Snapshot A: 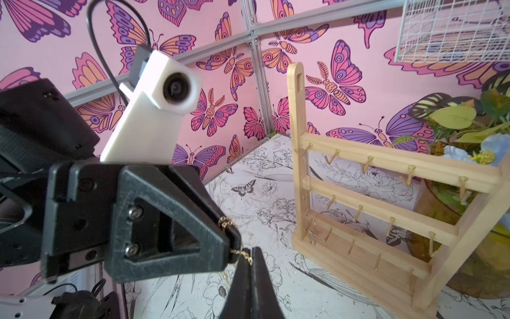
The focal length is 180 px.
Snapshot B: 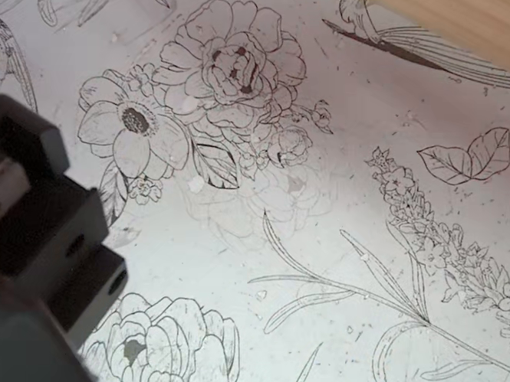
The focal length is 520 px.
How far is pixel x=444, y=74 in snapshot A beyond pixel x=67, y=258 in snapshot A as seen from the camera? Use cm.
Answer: 27.6 cm
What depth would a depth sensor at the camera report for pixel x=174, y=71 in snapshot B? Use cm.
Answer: 40.3 cm
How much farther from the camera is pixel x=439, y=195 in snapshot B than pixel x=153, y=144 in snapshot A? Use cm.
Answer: 21.2 cm
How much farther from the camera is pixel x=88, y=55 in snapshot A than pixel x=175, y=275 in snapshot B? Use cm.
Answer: 6.8 cm
